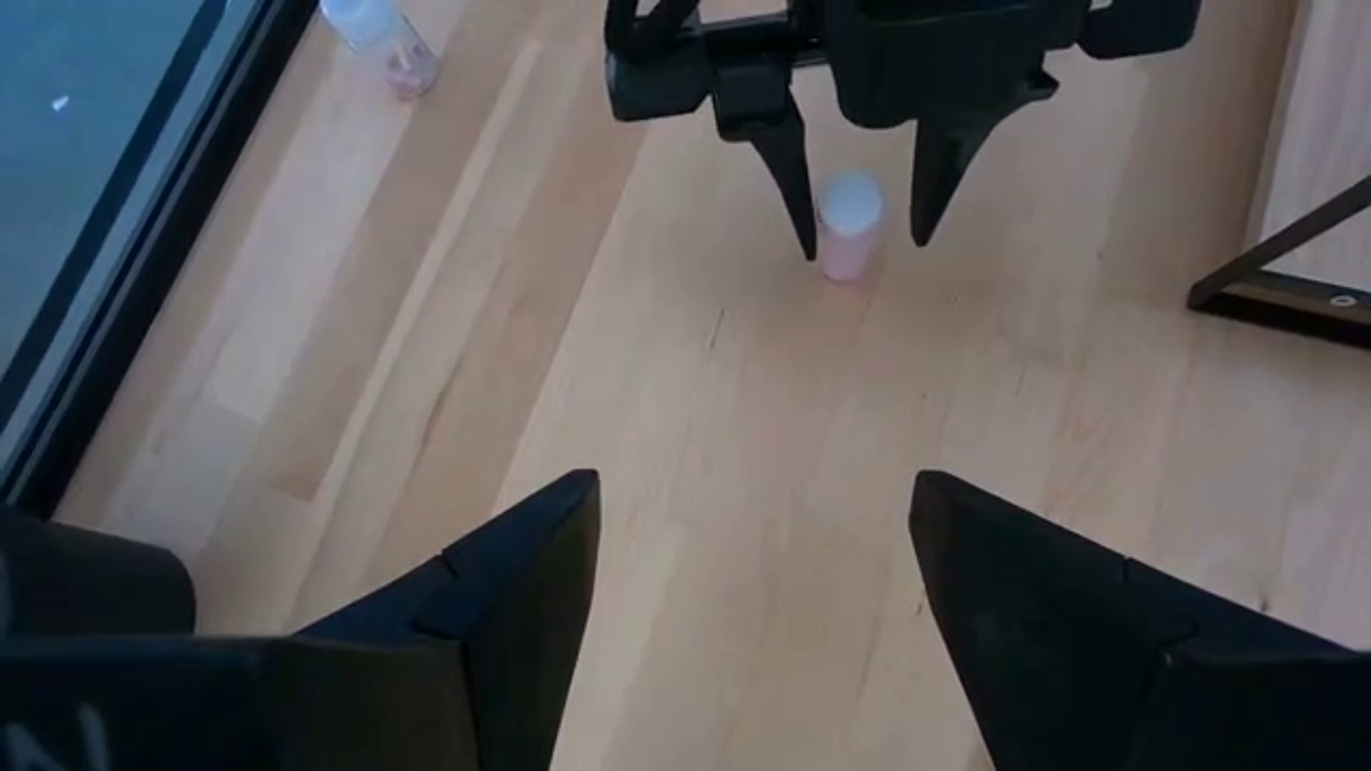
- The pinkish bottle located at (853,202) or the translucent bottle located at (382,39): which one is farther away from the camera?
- The translucent bottle
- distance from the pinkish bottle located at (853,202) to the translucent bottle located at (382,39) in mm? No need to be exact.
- About 273 mm
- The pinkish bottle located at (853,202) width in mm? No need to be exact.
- About 24 mm
